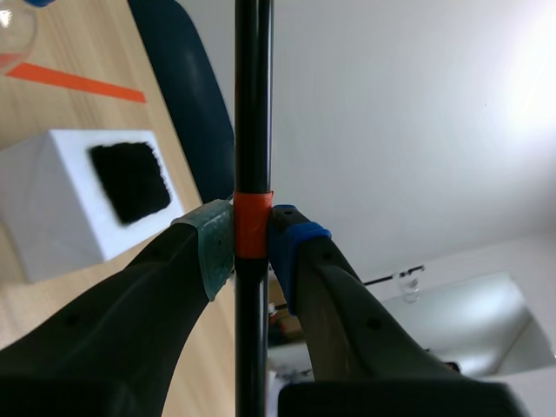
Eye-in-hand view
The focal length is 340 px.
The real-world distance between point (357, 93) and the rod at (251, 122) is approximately 5 feet.
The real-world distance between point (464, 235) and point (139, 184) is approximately 7 feet.
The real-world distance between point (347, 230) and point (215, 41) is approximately 4 feet.
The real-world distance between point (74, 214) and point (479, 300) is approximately 9 feet.
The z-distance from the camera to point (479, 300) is 8 feet.
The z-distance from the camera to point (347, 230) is 7 feet.
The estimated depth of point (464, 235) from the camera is 7 feet.
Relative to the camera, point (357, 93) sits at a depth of 5 feet.
